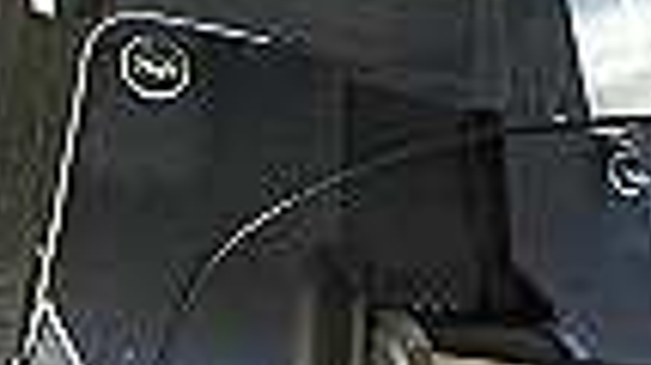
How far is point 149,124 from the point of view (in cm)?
43.4

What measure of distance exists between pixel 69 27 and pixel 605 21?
728mm

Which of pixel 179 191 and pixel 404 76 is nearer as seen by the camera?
pixel 179 191

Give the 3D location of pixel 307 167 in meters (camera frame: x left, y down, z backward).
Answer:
(0.016, -0.013, -0.483)

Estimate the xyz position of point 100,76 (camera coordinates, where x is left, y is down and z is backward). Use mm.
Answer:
(174, -82, -429)

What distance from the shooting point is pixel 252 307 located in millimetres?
421

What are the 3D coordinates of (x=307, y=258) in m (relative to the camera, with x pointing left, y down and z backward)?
(0.015, 0.064, -0.453)

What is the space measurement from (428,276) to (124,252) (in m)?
0.284

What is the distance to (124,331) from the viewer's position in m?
0.379

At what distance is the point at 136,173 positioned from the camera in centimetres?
41.8

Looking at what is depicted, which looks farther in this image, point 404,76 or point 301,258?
point 404,76

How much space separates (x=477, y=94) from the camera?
3.061 ft

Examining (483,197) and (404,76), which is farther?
(404,76)

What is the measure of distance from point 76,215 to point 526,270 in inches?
16.51

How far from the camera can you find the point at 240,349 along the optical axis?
40.7cm

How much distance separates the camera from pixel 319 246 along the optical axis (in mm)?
461

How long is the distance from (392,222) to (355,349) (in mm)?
167

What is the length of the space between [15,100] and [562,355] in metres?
0.647

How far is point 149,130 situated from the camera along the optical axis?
1.418ft

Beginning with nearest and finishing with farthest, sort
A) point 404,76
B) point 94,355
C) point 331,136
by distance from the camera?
point 94,355, point 331,136, point 404,76

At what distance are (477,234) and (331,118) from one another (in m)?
0.203

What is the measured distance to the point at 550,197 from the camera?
59.6cm

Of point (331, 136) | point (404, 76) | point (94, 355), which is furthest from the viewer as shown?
point (404, 76)
